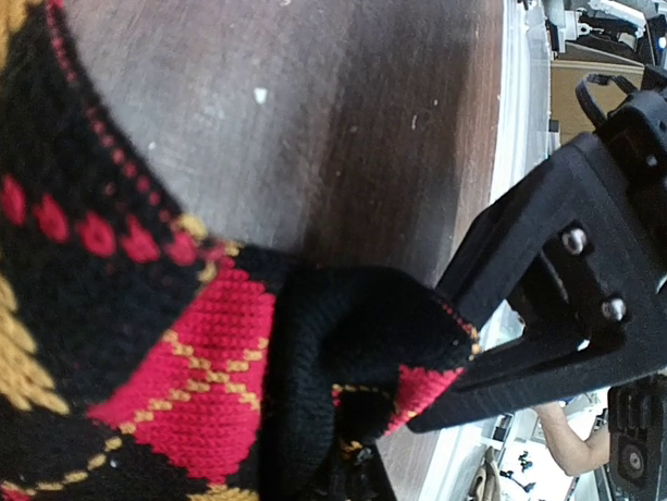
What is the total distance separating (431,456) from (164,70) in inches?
10.02

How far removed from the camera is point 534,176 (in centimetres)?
8.0

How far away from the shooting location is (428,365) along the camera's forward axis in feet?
0.226

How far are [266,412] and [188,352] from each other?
0.072ft

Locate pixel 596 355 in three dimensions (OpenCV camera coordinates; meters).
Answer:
(0.068, 0.026, 0.075)

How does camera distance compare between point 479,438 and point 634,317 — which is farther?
point 479,438

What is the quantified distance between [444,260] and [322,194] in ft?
0.319

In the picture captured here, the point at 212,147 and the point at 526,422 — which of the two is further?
the point at 526,422

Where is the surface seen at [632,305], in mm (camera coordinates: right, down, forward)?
(75, 13, 70)

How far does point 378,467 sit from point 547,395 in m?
0.048

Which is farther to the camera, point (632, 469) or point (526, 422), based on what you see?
point (526, 422)

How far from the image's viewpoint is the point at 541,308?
0.112m

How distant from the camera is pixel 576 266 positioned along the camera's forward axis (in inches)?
3.14

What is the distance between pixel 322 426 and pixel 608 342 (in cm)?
7.6

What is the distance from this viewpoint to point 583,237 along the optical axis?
0.076 metres

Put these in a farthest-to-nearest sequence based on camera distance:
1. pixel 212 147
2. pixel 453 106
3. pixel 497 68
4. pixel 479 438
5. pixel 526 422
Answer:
pixel 526 422 > pixel 479 438 > pixel 497 68 > pixel 453 106 > pixel 212 147

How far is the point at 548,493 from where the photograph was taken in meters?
2.468

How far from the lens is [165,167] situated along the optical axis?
50 millimetres

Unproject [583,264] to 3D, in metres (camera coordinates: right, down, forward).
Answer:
(0.063, 0.003, 0.077)

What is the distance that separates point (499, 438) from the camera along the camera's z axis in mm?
626

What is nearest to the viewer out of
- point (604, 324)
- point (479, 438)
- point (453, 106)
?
point (604, 324)

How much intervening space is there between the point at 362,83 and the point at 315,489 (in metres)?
0.097

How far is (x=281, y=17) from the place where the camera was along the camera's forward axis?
0.063m
